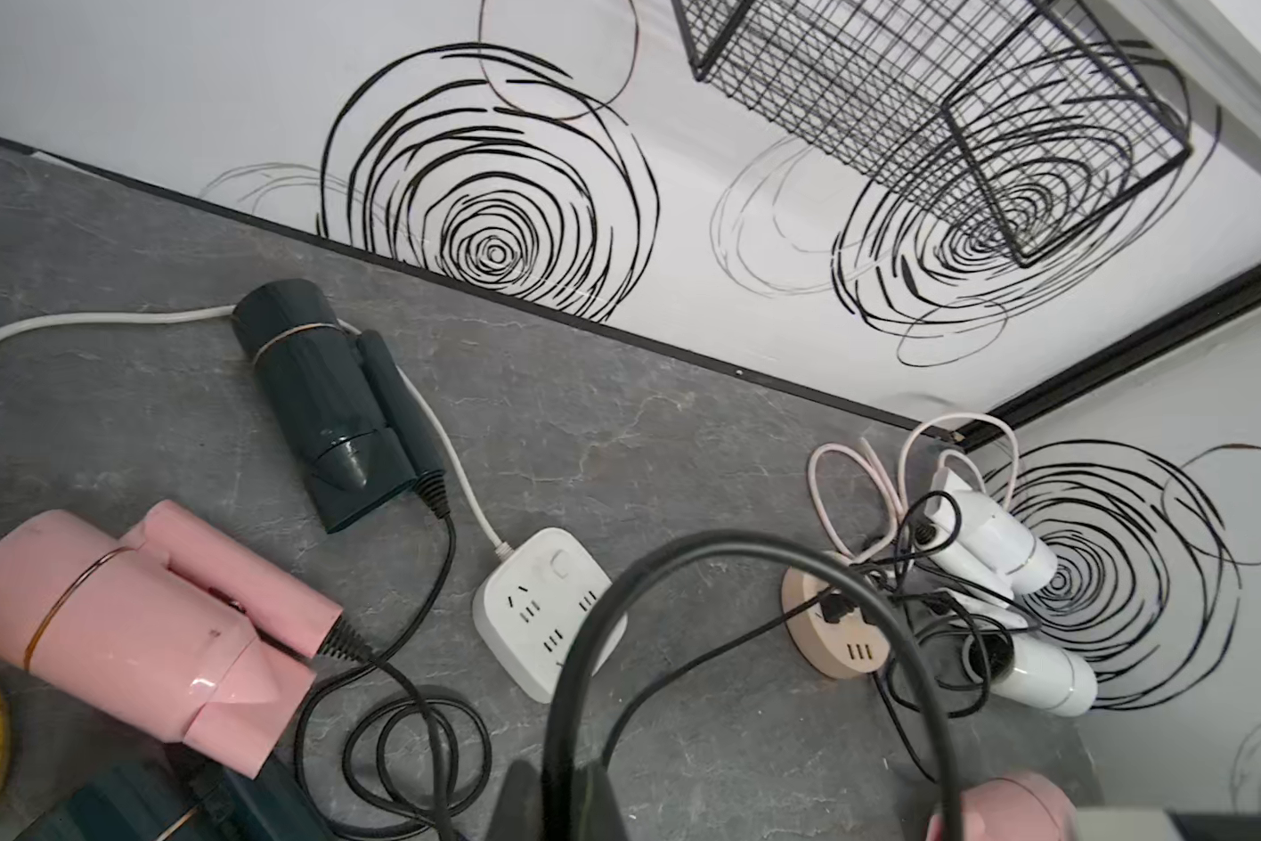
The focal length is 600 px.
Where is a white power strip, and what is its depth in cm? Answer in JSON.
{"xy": [537, 599], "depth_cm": 43.0}
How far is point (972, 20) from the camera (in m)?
0.416
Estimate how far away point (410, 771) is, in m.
0.373
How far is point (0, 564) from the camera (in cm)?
27.6
